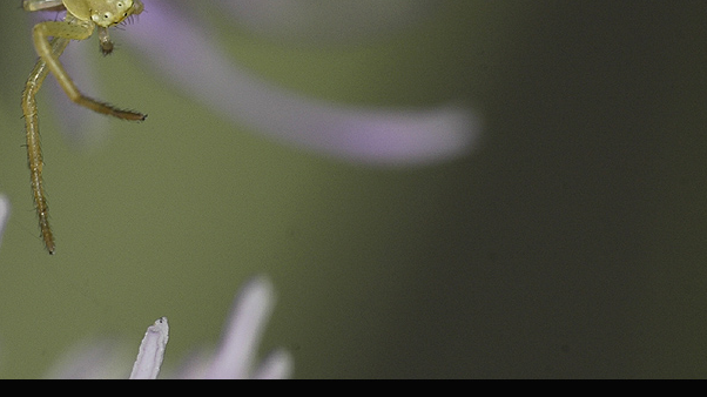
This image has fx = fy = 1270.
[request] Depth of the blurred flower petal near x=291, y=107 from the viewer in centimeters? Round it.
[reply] 4 centimetres
